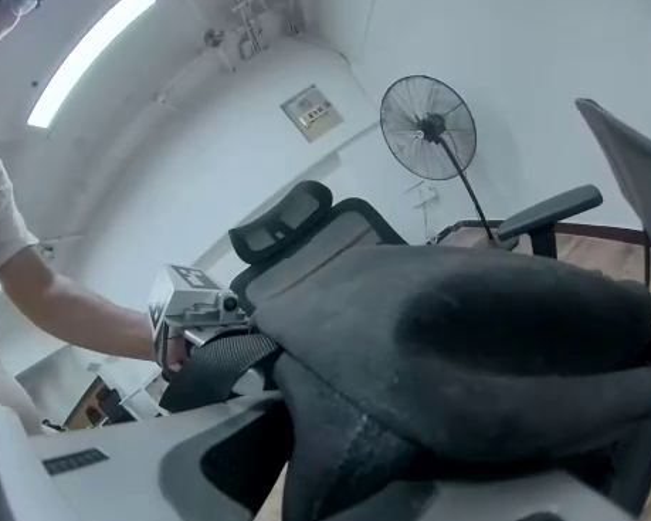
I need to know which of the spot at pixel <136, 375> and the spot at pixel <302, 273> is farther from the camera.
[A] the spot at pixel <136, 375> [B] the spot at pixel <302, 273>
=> [A] the spot at pixel <136, 375>
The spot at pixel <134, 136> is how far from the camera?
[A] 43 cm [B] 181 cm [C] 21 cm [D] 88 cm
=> [B] 181 cm
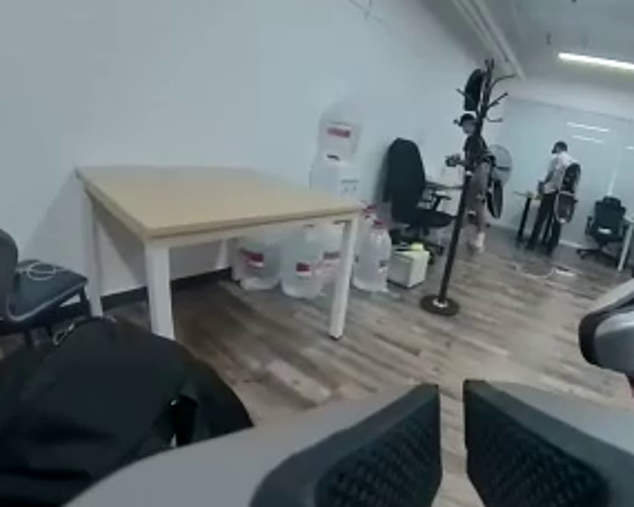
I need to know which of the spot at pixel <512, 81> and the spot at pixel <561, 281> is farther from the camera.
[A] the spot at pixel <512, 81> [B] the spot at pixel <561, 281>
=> [A] the spot at pixel <512, 81>
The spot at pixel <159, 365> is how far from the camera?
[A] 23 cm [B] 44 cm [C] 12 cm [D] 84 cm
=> [B] 44 cm
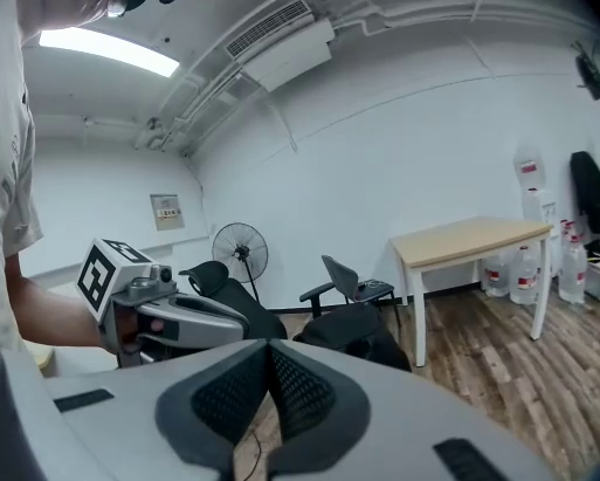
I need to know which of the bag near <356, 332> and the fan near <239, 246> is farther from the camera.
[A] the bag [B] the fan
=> [B] the fan
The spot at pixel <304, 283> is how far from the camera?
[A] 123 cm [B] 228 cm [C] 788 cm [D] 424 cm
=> [B] 228 cm
